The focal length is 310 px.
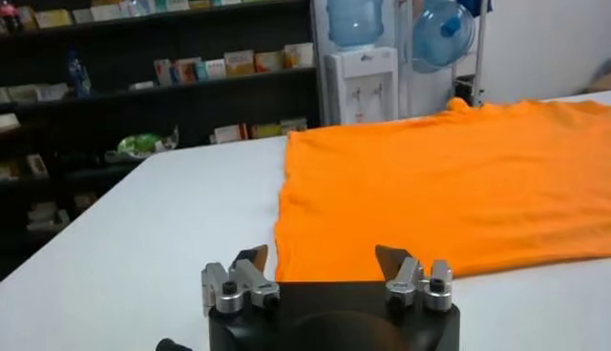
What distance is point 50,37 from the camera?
1.583 meters

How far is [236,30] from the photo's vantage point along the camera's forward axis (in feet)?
5.420

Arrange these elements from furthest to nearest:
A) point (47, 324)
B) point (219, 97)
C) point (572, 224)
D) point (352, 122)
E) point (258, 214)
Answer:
point (219, 97) → point (352, 122) → point (258, 214) → point (572, 224) → point (47, 324)

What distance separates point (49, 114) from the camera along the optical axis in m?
1.709

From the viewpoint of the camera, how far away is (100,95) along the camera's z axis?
151.5cm

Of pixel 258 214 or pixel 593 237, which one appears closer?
pixel 593 237

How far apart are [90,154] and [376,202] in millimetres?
1872

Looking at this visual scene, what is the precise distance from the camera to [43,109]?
1.681 m

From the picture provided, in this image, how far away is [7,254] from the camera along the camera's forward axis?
67.78 inches

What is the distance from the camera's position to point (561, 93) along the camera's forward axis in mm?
1982

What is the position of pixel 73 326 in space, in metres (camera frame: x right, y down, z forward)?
(-0.178, 0.112, 0.234)

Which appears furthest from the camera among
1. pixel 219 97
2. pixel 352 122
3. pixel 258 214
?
pixel 219 97

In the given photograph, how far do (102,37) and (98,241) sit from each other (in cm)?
171.4

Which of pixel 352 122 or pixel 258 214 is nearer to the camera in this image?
pixel 258 214

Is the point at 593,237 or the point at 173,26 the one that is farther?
the point at 173,26

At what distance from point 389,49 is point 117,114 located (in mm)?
1497

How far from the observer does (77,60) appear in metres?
1.485

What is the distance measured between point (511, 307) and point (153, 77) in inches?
75.07

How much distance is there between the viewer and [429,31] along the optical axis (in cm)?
140.8

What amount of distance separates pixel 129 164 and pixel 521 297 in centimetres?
179.8

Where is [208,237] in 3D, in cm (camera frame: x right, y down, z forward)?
(-10.4, 6.1, 32.6)

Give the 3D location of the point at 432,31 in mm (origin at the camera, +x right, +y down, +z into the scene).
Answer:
(558, -656, 1396)

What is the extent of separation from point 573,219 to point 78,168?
2031 millimetres
